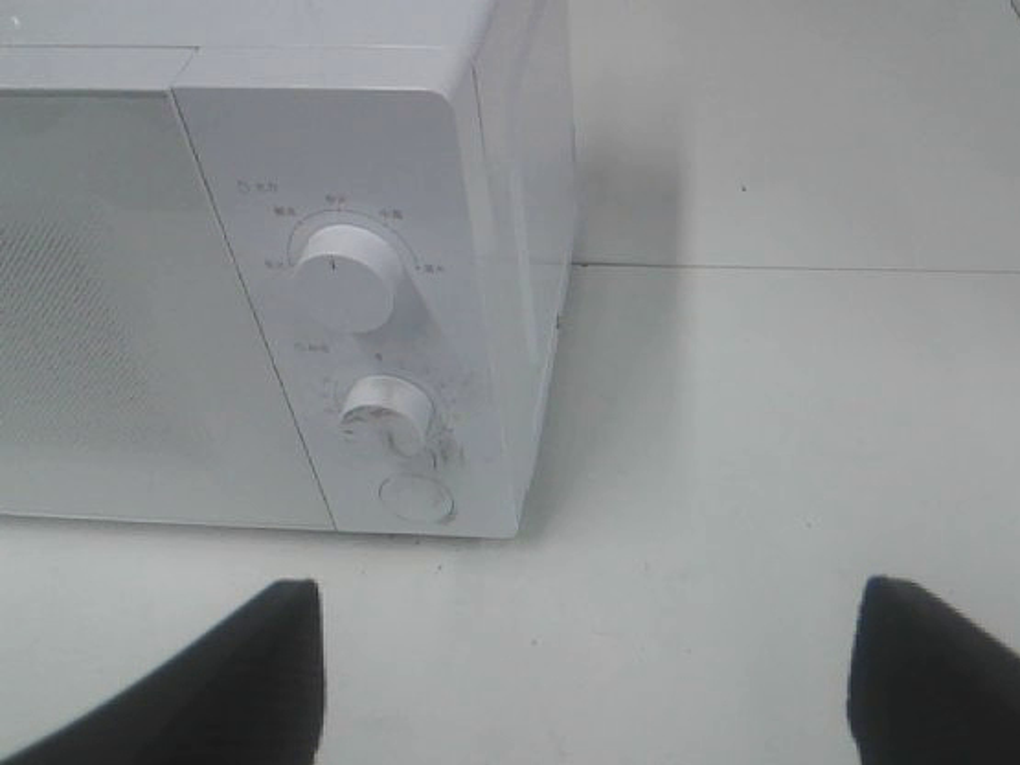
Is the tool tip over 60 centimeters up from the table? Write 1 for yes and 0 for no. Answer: 0.
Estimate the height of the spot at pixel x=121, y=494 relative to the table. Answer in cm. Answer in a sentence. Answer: It's 3.8 centimeters up.
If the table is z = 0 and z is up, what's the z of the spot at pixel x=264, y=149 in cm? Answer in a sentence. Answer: It's 23.1 centimeters up.
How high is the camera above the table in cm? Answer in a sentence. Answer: It's 38.7 centimeters up.
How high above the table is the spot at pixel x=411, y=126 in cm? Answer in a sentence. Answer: Its height is 24.0 centimeters.
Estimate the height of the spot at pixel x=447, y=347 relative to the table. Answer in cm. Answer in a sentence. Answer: Its height is 14.5 centimeters.
